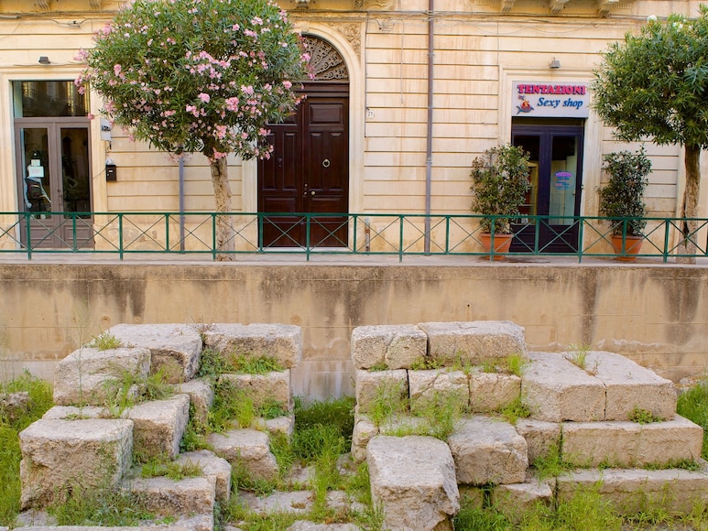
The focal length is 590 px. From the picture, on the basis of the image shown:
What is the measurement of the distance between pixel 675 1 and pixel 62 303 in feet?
36.9

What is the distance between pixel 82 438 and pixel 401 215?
199 inches

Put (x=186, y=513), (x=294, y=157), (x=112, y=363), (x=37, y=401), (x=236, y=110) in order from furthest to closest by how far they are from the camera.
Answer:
(x=294, y=157) → (x=236, y=110) → (x=37, y=401) → (x=112, y=363) → (x=186, y=513)

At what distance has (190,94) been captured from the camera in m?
7.42

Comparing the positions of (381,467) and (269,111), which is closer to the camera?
(381,467)

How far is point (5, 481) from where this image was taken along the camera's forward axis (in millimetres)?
4329

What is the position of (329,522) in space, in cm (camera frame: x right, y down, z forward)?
(-17, 173, 397)

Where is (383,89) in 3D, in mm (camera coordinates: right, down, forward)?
(508, -3113, 10484)

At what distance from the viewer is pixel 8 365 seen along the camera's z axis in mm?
7401

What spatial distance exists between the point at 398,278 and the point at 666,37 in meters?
4.79

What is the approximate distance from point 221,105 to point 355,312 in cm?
313

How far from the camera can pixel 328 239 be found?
11.2 metres

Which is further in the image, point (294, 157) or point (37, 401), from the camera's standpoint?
point (294, 157)

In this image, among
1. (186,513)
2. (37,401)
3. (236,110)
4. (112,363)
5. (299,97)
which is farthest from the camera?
(299,97)

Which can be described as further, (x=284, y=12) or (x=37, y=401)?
(x=284, y=12)

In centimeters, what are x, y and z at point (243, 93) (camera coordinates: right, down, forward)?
(-143, -221, 752)

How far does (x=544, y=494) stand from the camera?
4.29 metres

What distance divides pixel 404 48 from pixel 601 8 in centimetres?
347

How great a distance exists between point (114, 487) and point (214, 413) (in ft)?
4.21

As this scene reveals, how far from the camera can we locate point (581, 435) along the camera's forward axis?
4626 millimetres

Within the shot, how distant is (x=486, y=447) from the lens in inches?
170

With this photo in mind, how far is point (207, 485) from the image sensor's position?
12.2 feet

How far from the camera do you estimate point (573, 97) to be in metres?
10.9
